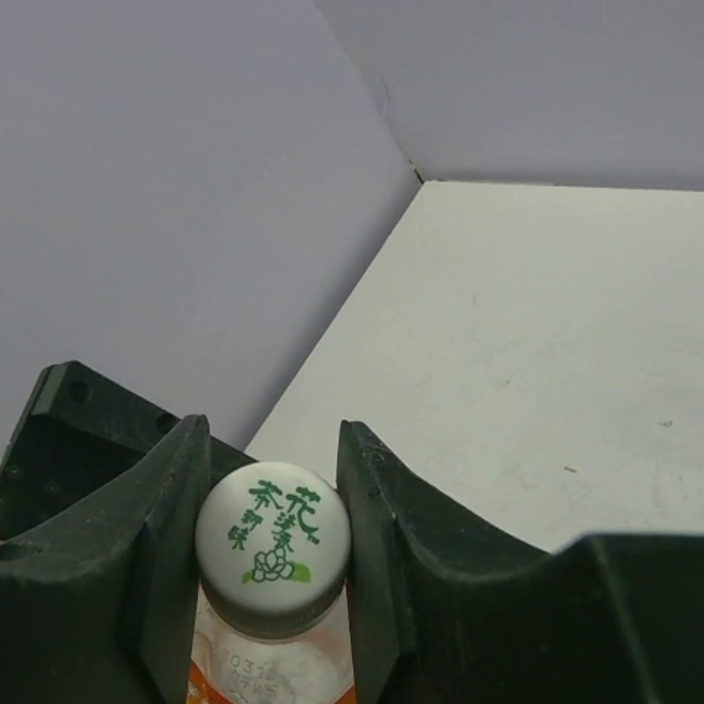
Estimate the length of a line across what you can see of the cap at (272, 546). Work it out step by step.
Actual size ≈ 3.1 cm
Edge pixels: (272, 462), (272, 638)
Size in the image = 638 - 462 = 176 px
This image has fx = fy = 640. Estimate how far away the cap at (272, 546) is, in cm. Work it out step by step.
Distance = focal length · actual size / size in the image = 640 · 3.1 / 176 = 11.3 cm
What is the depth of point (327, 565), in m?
0.111
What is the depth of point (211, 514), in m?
0.117
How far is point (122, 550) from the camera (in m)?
0.072
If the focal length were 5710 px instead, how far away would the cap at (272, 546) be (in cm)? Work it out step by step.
Distance = focal length · actual size / size in the image = 5710 · 3.1 / 176 = 100.6 cm
